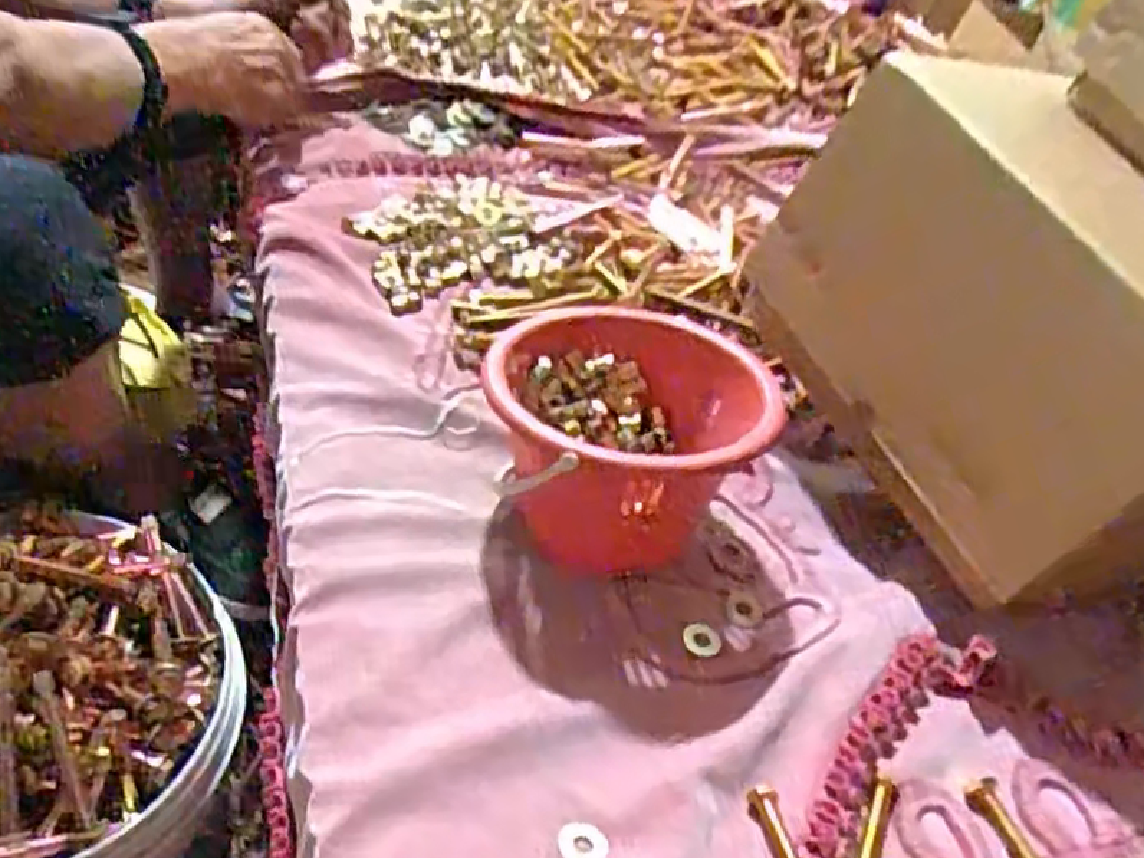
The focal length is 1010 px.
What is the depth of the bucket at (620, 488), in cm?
64.6
